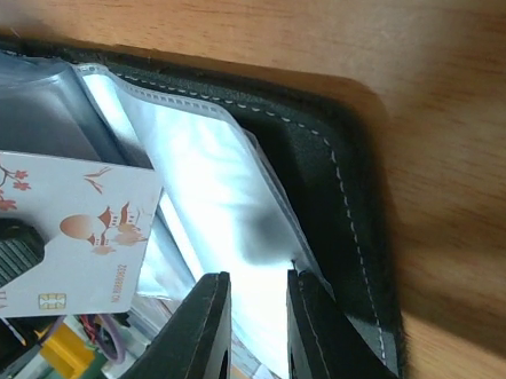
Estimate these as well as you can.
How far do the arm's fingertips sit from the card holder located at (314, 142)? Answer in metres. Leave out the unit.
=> 0.047
